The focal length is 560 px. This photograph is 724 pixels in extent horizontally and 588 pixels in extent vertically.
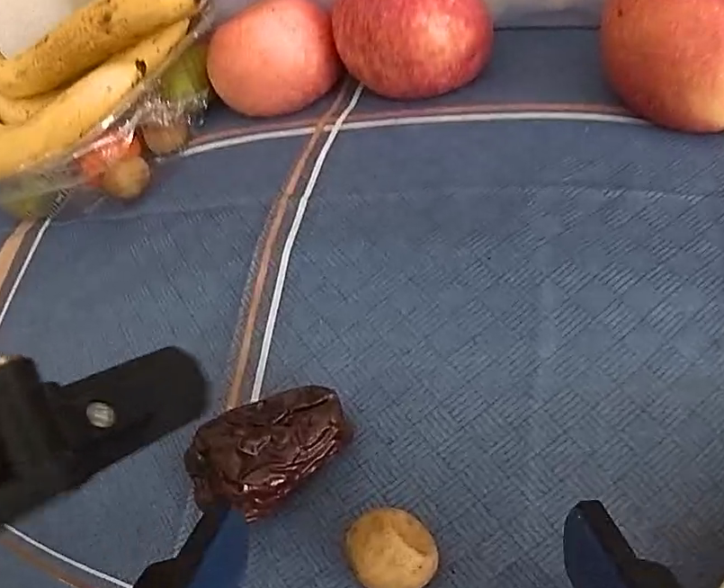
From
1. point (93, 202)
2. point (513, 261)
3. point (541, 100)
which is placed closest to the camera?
point (513, 261)

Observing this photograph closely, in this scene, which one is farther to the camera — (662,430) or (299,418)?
(299,418)

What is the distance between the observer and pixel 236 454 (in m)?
0.155

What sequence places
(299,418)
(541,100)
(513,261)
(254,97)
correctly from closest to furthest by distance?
(299,418) < (513,261) < (541,100) < (254,97)

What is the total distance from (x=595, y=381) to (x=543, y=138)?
0.114 metres

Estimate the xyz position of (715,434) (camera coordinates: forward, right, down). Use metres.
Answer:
(0.134, 0.104, 0.039)

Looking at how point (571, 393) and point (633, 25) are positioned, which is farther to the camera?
point (633, 25)

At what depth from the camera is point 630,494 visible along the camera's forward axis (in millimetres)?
136

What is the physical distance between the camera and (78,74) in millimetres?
293

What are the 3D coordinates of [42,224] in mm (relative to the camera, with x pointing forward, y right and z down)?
(324, -213, -52)

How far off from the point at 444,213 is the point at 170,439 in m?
0.138

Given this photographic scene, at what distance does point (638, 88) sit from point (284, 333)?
0.175 m

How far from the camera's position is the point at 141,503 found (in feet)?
0.616

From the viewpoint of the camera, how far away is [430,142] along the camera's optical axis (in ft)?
0.784

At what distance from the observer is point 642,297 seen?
16.5cm

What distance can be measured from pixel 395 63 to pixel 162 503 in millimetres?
212

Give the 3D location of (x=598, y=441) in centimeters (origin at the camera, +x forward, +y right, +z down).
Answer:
(14.7, 6.9, 4.2)

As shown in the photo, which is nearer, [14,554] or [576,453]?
[576,453]

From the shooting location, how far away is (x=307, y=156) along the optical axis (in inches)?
10.19

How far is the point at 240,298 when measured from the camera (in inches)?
8.78

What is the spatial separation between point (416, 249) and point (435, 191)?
30 millimetres

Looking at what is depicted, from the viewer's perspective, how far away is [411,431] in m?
0.170

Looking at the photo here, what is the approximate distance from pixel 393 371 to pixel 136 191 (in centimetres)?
19.3
